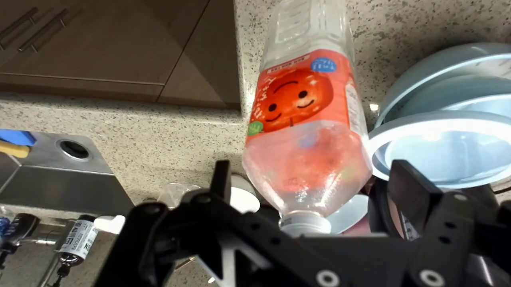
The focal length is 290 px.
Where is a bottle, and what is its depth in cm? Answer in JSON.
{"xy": [306, 160], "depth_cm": 18.6}
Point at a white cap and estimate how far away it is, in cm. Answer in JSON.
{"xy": [298, 223], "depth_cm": 17.6}
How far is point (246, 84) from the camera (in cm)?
46.9
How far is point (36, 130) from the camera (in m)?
0.626
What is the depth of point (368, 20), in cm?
37.0
